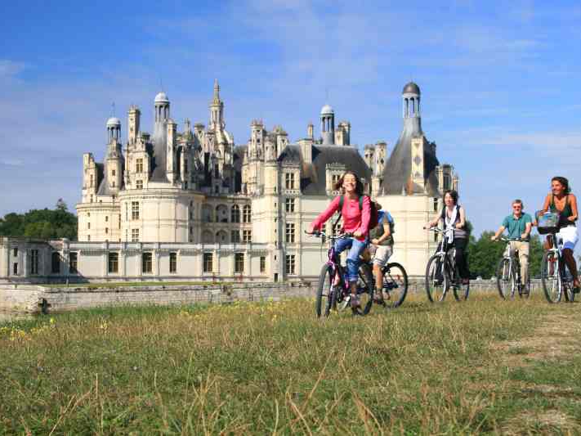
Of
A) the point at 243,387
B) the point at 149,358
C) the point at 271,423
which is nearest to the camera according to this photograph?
the point at 271,423

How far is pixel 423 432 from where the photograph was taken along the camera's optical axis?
5.19m

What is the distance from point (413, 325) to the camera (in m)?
9.64

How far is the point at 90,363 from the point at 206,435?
286 centimetres

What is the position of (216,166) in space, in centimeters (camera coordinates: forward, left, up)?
(6943, 554, 388)

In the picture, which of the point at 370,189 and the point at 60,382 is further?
the point at 370,189

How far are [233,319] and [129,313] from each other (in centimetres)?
891

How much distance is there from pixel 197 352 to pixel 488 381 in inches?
106

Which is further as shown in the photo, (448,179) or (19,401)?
(448,179)

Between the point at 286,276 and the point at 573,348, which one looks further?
the point at 286,276

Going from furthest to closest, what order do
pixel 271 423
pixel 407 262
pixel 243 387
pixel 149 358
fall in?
pixel 407 262, pixel 149 358, pixel 243 387, pixel 271 423

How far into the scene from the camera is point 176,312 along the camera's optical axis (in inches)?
714

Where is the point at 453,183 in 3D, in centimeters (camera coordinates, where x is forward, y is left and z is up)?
(6280, -1116, 234)

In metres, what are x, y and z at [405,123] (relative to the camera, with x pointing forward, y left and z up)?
(62.09, -7.77, 6.39)

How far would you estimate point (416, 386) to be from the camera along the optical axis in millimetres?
6336

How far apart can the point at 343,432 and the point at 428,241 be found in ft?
181

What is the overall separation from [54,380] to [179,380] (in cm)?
96

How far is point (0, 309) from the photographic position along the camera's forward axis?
40401 mm

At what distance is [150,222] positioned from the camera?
205 feet

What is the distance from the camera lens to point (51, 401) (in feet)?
20.8

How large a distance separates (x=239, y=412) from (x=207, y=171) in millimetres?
64426

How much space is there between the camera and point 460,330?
29.9ft

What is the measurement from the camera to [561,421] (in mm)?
5481
